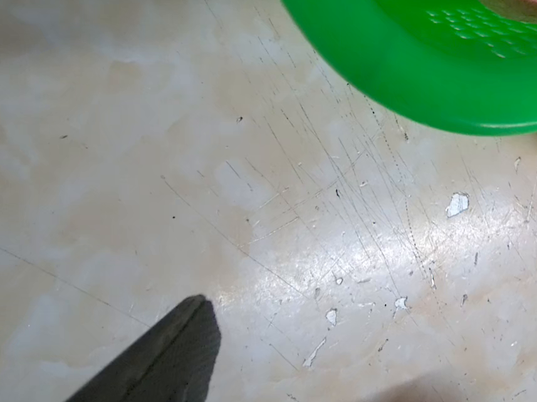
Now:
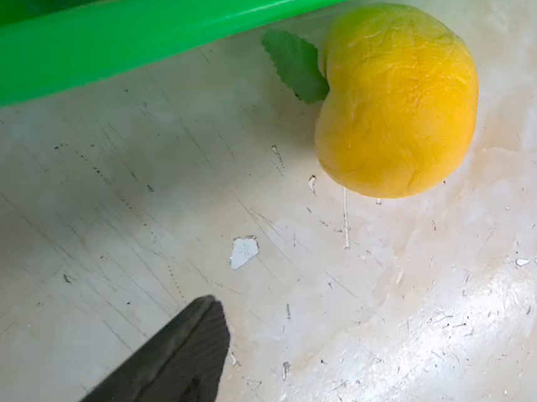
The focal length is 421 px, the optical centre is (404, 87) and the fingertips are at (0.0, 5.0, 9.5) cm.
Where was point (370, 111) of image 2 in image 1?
out of view
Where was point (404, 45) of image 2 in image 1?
out of view
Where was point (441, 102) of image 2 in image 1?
out of view
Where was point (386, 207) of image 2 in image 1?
out of view
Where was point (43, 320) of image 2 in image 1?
[316, 220]
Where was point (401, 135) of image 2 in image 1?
out of view
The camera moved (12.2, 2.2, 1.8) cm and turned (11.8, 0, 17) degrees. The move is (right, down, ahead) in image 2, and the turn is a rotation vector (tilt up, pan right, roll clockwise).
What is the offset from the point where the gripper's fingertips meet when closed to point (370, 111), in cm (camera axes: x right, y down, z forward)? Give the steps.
Match in image 1: out of view, so can't triangulate
Estimated depth ≈ 14.9 cm
Right of the camera = (x − centre x) × depth ÷ focal length = (370 − 404) × 14.9 ÷ 421 = -1.2 cm
Down from the camera = (y − centre y) × depth ÷ focal length = (111 − 87) × 14.9 ÷ 421 = 0.8 cm
Offset = (right, down, depth) − fingertips = (-1.2, 0.8, 14.9) − (0.0, 5.0, 9.5) = (-1.2, -4.2, 5.4) cm
If I closed now, would that point be between the fingertips? no
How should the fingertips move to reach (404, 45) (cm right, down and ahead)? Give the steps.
Match in image 1: out of view, so can't triangulate
Estimated depth ≈ 15.4 cm
Right of the camera = (x − centre x) × depth ÷ focal length = (404 − 404) × 15.4 ÷ 421 = 0.0 cm
Down from the camera = (y − centre y) × depth ÷ focal length = (45 − 87) × 15.4 ÷ 421 = -1.5 cm
Offset = (right, down, depth) − fingertips = (0.0, -1.5, 15.4) − (0.0, 5.0, 9.5) = (0.0, -6.5, 5.9) cm
If I closed now, would that point be between the fingertips? no
